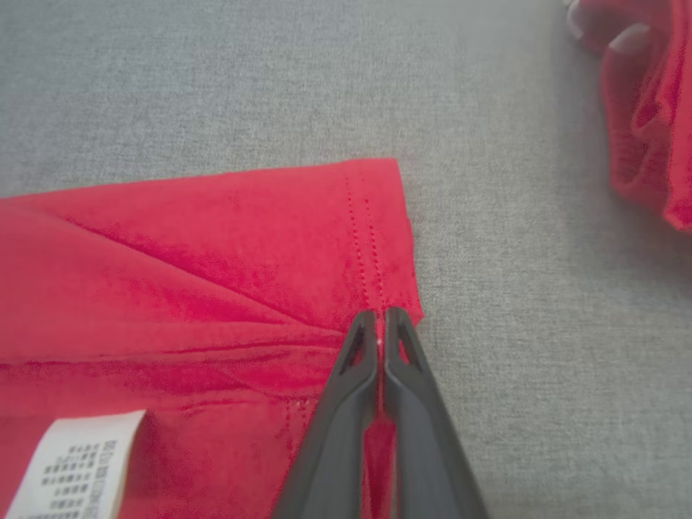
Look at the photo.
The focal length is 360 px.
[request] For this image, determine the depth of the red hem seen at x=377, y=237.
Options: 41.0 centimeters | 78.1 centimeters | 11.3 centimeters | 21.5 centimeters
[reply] 11.3 centimeters
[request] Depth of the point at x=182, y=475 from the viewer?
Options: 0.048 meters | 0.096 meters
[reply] 0.096 meters
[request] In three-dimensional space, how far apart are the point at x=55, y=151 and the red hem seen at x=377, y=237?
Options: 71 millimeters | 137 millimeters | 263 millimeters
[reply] 137 millimeters
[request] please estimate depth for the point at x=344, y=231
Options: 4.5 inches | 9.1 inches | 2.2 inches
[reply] 4.5 inches
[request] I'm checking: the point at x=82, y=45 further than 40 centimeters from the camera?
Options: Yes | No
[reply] No
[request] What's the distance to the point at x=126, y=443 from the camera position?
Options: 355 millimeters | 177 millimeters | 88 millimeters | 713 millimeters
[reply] 88 millimeters
